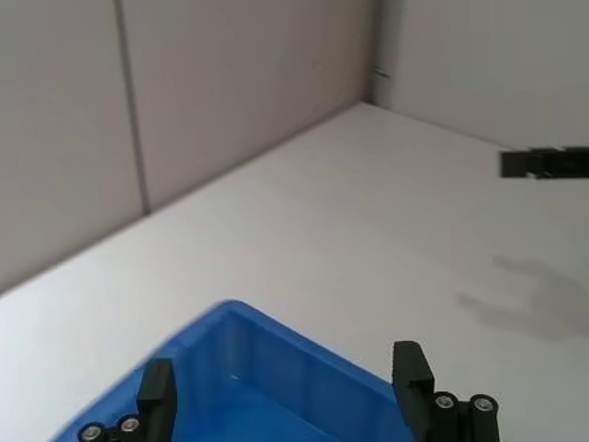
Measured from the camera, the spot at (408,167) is 27.0 inches away.
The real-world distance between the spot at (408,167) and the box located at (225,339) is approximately 15.5 inches.
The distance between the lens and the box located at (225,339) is 14.7 inches.
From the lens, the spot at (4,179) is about 17.0 inches away.
